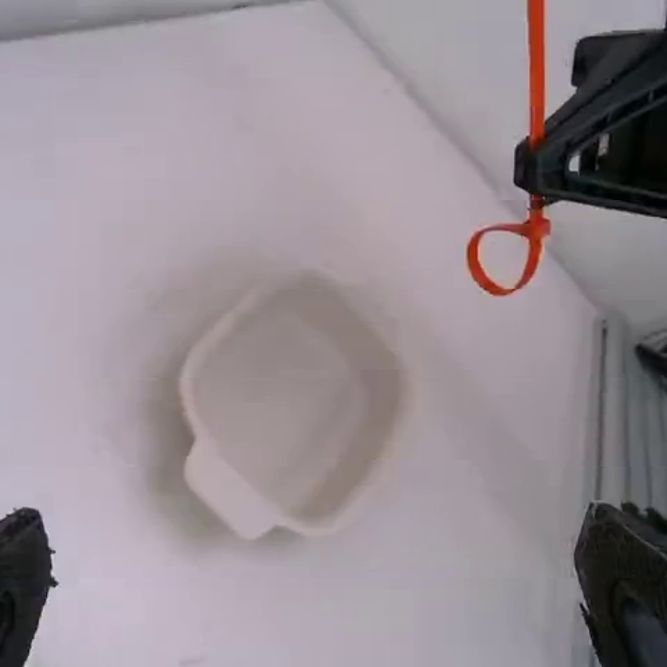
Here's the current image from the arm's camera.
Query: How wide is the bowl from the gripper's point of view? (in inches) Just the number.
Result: 5.6
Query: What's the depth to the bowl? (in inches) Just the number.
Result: 11.7
